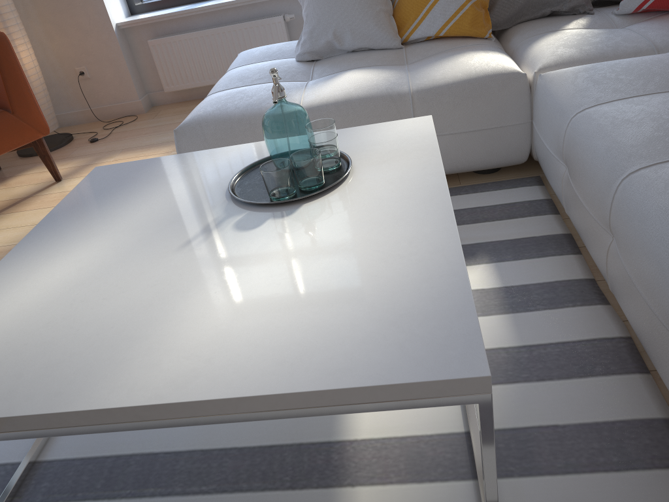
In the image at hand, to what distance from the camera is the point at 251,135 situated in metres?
2.19

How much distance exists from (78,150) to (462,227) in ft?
8.82

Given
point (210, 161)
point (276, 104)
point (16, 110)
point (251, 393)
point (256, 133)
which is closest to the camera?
point (251, 393)

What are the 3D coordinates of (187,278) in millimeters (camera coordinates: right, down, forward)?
(-300, 57, 1179)

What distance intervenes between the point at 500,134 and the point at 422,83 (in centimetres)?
34

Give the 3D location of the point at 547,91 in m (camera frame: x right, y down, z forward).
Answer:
(0.69, -0.52, 1.89)

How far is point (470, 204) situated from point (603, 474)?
1.16m

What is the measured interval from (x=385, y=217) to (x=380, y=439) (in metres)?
0.49

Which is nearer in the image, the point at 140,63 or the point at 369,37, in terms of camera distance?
the point at 369,37

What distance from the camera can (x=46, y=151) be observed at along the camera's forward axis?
3.11 meters

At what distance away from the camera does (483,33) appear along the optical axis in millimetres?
2414

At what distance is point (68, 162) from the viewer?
3.46 metres

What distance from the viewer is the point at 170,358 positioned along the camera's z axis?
968mm

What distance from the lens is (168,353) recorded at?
38.5 inches

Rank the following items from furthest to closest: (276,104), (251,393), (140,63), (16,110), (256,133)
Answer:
(140,63) > (16,110) > (256,133) > (276,104) > (251,393)

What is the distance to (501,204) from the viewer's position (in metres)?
2.07

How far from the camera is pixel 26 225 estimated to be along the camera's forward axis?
9.01ft

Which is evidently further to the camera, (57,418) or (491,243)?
(491,243)

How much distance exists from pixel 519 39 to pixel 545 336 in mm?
1434

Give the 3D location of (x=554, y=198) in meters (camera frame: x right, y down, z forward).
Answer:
(0.79, -0.19, 2.06)

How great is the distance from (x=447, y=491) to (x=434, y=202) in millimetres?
592

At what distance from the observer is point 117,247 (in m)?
1.36
